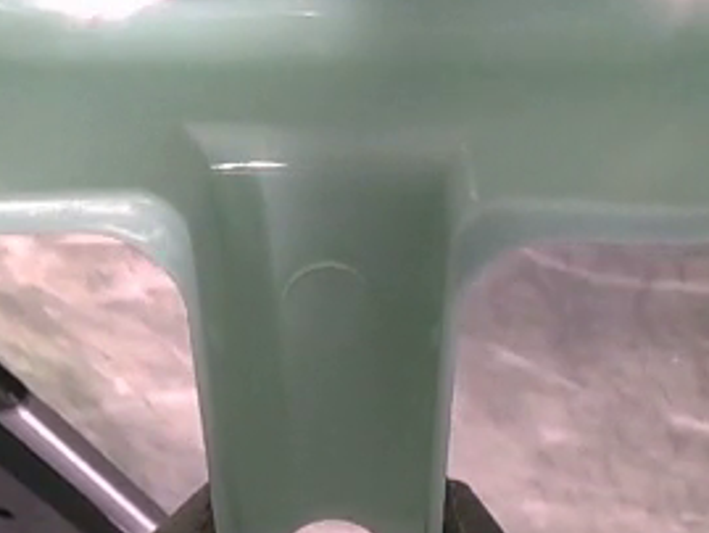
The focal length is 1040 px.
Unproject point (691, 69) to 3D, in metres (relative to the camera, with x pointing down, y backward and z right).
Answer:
(-0.022, -0.117, 0.038)

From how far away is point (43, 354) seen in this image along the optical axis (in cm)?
22.6

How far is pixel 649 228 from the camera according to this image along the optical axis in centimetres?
10.0

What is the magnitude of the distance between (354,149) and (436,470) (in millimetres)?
37

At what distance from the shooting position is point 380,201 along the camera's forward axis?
10.4 cm

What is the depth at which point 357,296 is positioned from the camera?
0.11 m

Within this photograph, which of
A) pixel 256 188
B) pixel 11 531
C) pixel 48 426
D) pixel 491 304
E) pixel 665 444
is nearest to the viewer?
pixel 256 188

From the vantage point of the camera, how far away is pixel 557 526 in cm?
26.6

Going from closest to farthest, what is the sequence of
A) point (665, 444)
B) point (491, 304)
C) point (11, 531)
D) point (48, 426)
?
point (491, 304), point (665, 444), point (48, 426), point (11, 531)

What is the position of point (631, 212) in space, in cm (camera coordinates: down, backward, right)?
(-0.5, -9.9, 2.6)

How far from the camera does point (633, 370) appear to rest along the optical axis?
0.683 ft

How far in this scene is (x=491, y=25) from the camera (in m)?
0.12

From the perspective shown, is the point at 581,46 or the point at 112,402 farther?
the point at 112,402

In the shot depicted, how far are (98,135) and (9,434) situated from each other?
6.63 inches

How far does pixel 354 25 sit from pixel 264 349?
1.57 inches

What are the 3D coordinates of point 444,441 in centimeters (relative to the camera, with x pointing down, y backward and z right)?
(1.9, -11.3, 1.0)

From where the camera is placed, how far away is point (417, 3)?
0.12m

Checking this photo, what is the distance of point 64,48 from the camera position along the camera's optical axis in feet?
0.39

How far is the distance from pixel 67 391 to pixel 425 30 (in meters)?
0.15

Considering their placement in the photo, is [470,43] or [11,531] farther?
[11,531]

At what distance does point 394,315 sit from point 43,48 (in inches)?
1.98

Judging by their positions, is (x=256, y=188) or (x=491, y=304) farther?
(x=491, y=304)
